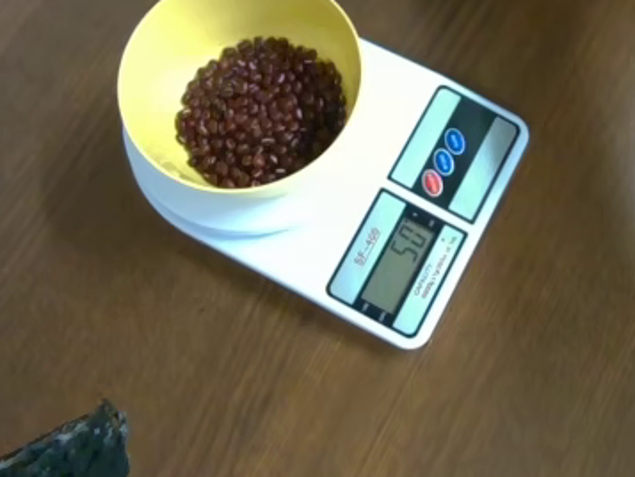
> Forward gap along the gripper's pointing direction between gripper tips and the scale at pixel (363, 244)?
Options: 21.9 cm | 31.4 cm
21.9 cm
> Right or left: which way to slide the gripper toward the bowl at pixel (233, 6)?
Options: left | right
left
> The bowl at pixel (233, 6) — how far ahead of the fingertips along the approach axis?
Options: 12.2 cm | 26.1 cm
26.1 cm
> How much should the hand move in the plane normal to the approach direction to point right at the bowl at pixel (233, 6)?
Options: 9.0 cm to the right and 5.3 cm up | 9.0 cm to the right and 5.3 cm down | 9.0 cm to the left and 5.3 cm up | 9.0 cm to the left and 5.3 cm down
9.0 cm to the left and 5.3 cm up
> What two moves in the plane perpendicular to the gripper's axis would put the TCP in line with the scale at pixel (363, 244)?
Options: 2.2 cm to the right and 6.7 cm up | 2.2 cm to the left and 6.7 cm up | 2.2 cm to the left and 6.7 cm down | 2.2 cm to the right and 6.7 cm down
2.2 cm to the left and 6.7 cm down
